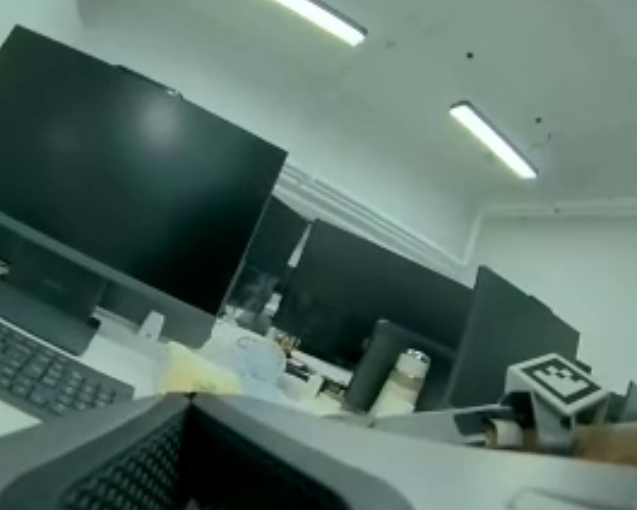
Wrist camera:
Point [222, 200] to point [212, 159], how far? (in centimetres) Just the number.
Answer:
6.9
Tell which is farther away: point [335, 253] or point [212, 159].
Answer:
point [335, 253]
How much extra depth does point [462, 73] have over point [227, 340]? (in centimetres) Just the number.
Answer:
232.5
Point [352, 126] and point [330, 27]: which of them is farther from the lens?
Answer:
point [352, 126]
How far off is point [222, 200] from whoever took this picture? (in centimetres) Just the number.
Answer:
56.1
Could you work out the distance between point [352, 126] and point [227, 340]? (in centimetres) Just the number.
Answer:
348.0
